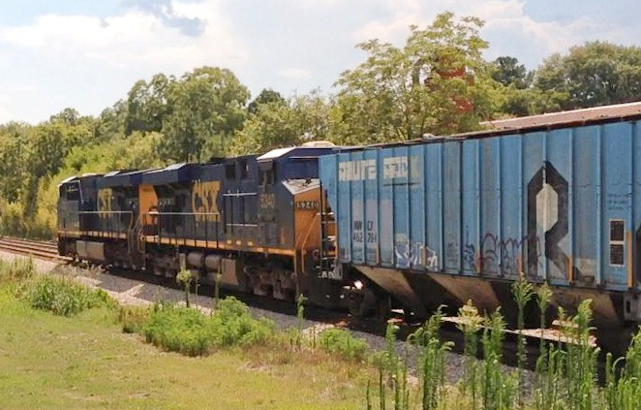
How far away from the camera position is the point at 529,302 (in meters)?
16.6

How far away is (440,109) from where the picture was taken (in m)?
33.6

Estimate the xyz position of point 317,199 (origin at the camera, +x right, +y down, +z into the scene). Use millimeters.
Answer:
(-82, -141, 22312)

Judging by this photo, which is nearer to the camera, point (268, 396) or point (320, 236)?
point (268, 396)

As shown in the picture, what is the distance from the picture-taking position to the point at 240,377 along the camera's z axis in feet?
45.3

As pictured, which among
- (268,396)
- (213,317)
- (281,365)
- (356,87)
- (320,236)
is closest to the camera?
(268,396)

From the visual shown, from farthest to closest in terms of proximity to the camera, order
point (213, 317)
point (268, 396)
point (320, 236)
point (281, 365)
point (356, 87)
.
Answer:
1. point (356, 87)
2. point (320, 236)
3. point (213, 317)
4. point (281, 365)
5. point (268, 396)

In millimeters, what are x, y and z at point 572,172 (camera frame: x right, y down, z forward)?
(3848, -503, 14145)

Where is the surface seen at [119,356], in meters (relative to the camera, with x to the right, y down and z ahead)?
(-3.41, 2.57, 15.71)

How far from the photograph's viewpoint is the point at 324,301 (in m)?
22.0

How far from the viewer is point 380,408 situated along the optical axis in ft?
36.6

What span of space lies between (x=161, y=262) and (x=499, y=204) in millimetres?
18999

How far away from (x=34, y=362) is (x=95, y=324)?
5351 millimetres

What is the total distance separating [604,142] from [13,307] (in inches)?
622

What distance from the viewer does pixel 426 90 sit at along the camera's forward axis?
111 ft

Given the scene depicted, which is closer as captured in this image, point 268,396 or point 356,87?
point 268,396

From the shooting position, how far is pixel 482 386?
29.9ft

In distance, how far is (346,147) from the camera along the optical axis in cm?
2119

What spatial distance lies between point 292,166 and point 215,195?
476 cm

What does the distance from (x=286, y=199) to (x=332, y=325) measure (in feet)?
11.8

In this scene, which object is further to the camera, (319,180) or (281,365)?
(319,180)

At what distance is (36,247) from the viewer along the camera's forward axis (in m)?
53.8

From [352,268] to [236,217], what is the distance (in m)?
6.04
